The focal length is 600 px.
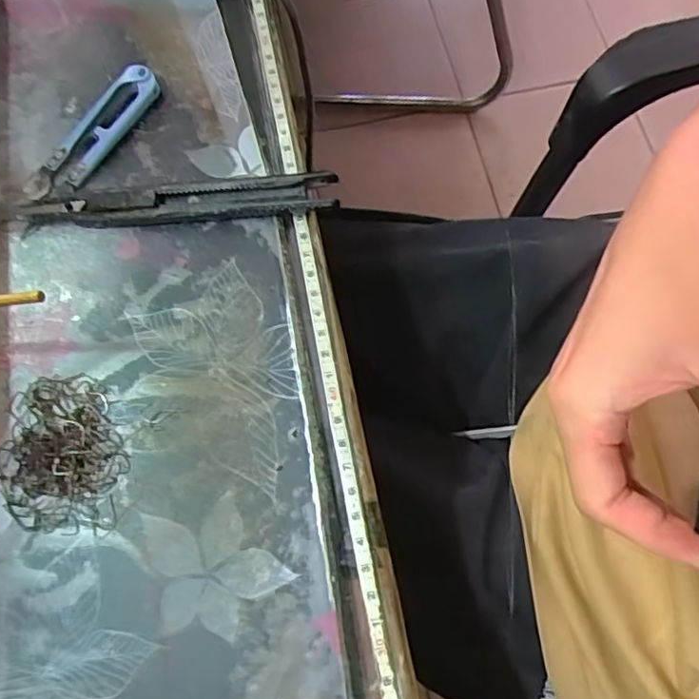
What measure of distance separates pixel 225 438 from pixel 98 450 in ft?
0.174

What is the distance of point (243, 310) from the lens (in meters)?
0.269

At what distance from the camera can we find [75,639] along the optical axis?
0.753 feet

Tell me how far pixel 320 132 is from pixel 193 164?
79.1 cm

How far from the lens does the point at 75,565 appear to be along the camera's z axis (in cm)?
23.8

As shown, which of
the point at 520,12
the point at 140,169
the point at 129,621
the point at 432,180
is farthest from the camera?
the point at 520,12

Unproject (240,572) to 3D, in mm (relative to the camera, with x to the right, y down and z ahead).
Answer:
(-43, 88, 234)

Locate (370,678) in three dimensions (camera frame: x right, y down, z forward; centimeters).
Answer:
(0.8, 12.3, 22.2)

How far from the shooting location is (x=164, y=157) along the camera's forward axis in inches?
11.67

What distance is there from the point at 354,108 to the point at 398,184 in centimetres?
15.4

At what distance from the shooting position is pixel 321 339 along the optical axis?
26.4 cm

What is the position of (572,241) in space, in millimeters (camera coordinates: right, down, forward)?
(144, -70, 384)

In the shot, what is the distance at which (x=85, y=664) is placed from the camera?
0.744ft

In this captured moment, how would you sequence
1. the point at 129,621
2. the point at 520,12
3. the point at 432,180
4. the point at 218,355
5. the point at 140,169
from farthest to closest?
the point at 520,12
the point at 432,180
the point at 140,169
the point at 218,355
the point at 129,621

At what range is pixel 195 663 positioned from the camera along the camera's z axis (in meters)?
0.225

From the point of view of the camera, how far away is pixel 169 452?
250 mm

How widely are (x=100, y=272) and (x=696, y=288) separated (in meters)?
0.242

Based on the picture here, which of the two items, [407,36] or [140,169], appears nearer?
[140,169]

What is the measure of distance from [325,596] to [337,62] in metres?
1.090

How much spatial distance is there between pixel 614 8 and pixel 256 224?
1296 millimetres

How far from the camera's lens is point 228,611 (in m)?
0.230

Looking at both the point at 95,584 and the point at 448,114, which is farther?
the point at 448,114

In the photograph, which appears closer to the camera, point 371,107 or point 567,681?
point 567,681
